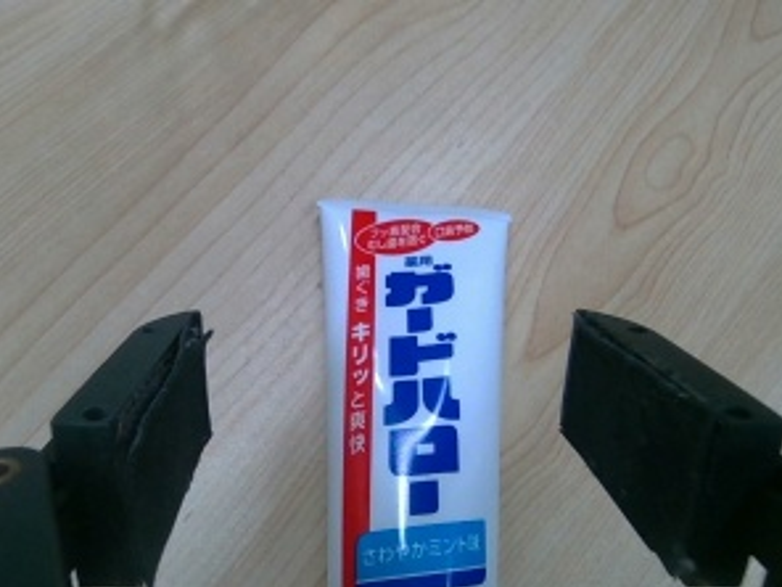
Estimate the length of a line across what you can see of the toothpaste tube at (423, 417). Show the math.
True size ≈ 4.7 cm
Opposite edges: (331, 417), (500, 417)
Size in pixels = 500 − 331 = 169 px
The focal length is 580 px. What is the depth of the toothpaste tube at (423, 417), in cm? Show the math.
Distance = focal length × true size / size in pixels = 580 × 4.7 / 169 = 16.1 cm
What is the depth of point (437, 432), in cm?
15.4
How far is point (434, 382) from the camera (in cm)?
15.7
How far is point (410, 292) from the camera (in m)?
0.165
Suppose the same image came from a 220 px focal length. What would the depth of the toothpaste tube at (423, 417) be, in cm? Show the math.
Distance = focal length × true size / size in pixels = 220 × 4.7 / 169 = 6.1 cm
